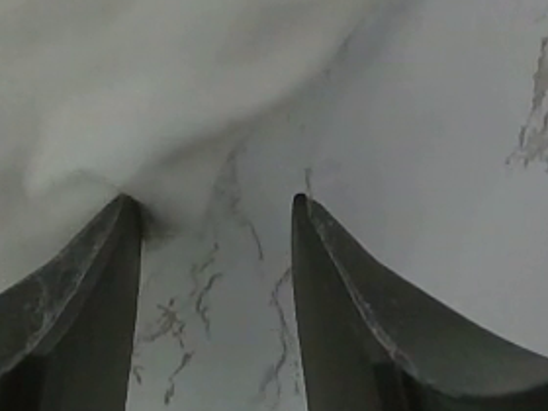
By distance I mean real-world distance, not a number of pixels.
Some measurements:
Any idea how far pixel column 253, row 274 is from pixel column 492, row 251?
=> 5.4 centimetres
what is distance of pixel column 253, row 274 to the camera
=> 16.5 centimetres
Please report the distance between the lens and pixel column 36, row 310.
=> 9.1 centimetres
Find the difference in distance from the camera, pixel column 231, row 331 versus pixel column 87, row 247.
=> 5.2 centimetres
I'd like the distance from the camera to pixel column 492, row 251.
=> 17.6 centimetres
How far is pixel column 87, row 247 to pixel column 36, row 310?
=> 2.5 centimetres
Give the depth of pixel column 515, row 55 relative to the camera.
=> 16.5 centimetres
